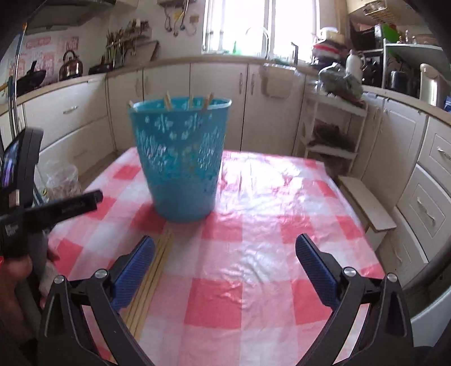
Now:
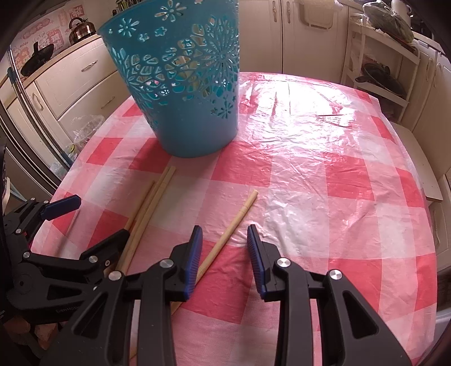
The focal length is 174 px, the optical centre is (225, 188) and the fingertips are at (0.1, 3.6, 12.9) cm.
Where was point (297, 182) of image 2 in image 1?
[261, 237]
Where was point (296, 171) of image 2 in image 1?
[260, 230]
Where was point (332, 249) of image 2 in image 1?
[291, 275]
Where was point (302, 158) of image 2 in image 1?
[263, 221]
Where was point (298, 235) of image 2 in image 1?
[266, 269]
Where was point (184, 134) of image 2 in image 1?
[182, 206]
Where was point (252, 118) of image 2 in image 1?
[225, 193]
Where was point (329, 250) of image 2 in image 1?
[289, 275]
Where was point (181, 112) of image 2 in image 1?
[183, 191]
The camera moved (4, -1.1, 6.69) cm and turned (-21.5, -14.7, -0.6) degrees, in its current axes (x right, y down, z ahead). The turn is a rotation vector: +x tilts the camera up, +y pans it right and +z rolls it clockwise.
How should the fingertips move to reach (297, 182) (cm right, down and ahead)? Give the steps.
Match in image 1: (261, 237)
Lens distortion: too large to triangulate
Estimated depth ≈ 15.0 cm
Right of the camera ≈ 6.6 cm
Down from the camera ≈ -0.6 cm
Offset = (right, down, depth) - fingertips = (6.6, -0.6, 15.0) - (0.1, 3.6, 12.9) = (6.5, -4.2, 2.1) cm
Would closing now pinch that exact spot? no
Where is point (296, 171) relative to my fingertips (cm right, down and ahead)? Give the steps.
Match in image 1: (260, 230)
Lens distortion: too large to triangulate
Estimated depth ≈ 15.7 cm
Right of the camera ≈ 6.9 cm
Down from the camera ≈ -1.6 cm
Offset = (right, down, depth) - fingertips = (6.9, -1.6, 15.7) - (0.1, 3.6, 12.9) = (6.8, -5.2, 2.8) cm
Would closing now pinch that exact spot? no
